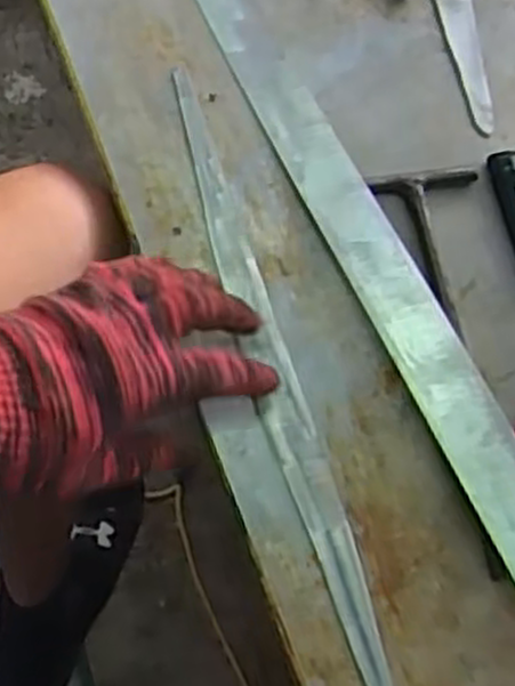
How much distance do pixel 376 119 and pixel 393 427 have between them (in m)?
0.19

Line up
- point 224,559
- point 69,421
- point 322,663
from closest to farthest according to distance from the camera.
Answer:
point 69,421
point 322,663
point 224,559

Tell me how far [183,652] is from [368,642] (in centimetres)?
75.8

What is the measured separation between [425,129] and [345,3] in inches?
4.02

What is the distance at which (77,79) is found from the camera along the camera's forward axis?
542mm

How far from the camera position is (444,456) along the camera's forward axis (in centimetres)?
49.9

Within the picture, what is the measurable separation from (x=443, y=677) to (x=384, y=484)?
9.4cm

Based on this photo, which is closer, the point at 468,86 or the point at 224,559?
the point at 468,86

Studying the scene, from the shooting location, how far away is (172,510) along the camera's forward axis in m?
1.23

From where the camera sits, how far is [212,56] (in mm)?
553

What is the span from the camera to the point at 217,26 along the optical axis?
1.818ft

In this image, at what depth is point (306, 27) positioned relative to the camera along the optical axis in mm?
563

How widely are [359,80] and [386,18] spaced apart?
52mm

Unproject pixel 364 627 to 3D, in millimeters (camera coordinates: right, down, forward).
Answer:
(52, 141, 491)

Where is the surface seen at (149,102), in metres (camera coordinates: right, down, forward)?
(-0.067, -0.151, 0.539)

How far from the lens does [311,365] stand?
517mm

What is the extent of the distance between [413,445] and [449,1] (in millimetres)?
291

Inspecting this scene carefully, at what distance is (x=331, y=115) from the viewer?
55.4cm

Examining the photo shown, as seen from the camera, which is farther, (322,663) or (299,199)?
(299,199)

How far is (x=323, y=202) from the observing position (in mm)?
534

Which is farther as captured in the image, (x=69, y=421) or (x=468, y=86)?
(x=468, y=86)

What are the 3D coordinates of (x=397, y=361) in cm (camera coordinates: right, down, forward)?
(7.6, 0.8, 51.0)

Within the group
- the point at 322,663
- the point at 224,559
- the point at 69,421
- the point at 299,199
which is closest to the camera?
the point at 69,421
